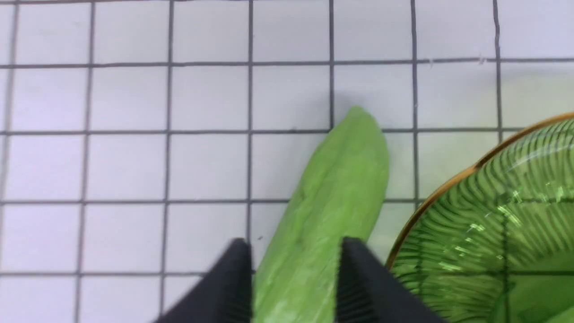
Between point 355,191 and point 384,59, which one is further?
point 384,59

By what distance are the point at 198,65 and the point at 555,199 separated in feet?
0.695

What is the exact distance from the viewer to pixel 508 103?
0.230 m

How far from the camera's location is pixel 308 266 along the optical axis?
7.70 inches

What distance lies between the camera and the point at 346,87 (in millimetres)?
232

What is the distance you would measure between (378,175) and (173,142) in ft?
0.381

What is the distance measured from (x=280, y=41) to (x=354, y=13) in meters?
0.046

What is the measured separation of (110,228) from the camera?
229mm

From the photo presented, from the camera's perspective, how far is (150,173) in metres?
0.231

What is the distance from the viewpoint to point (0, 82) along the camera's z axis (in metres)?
0.239

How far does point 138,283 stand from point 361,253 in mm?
165

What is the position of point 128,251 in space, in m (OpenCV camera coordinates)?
(-0.089, 0.048, 0.227)

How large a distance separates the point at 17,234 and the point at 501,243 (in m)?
0.269

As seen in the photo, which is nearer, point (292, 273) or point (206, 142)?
point (292, 273)

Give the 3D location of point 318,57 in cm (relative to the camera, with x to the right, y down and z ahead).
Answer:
(1.7, -6.3, 23.4)

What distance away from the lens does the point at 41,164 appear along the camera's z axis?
0.233 m

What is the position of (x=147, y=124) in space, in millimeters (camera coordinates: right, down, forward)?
(-81, -24, 234)

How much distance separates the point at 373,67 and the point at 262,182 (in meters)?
0.092

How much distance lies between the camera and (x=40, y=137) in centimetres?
23.5

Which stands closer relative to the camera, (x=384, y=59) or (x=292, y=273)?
(x=292, y=273)

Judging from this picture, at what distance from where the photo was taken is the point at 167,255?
22.7 centimetres
